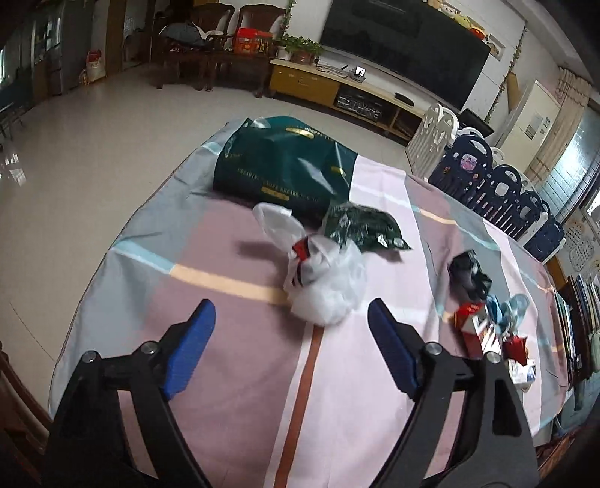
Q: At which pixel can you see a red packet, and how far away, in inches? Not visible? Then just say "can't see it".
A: (472, 323), 8 inches
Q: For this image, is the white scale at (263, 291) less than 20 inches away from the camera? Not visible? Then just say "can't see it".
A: can't see it
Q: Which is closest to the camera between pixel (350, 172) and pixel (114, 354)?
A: pixel (114, 354)
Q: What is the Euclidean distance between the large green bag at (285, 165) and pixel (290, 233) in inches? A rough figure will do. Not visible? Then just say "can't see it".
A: 3 inches
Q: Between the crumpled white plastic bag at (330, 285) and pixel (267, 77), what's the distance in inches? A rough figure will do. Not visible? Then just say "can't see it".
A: 87 inches
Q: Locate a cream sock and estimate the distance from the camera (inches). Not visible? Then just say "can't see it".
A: can't see it
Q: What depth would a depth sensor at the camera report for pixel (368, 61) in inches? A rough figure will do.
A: 67 inches
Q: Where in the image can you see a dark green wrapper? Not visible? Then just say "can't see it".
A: (363, 225)
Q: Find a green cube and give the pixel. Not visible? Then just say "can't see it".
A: can't see it
